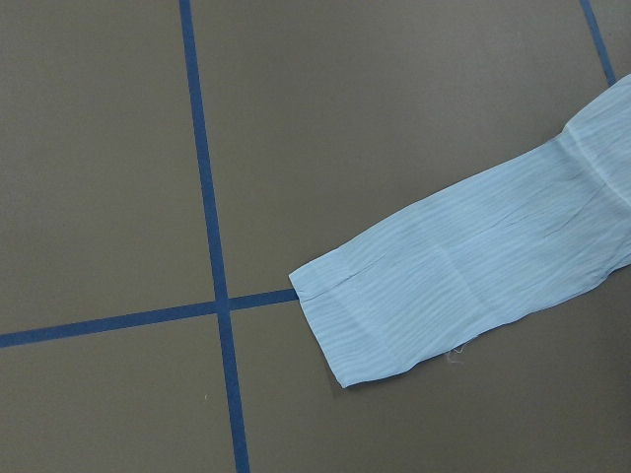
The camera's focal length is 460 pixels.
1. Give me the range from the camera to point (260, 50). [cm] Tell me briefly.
42.1 centimeters, roughly.
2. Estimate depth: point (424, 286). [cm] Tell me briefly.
Estimated at 38.4 centimeters.
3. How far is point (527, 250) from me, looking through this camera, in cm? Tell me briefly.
40.1 centimeters from the camera.
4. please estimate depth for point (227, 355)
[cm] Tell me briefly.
About 35.9 centimeters from the camera.
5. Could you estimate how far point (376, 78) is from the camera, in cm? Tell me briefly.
42.6 centimeters, roughly.
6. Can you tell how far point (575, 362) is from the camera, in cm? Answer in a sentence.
It's roughly 38.3 centimeters from the lens.
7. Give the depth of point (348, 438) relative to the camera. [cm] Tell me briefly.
35.4 centimeters.
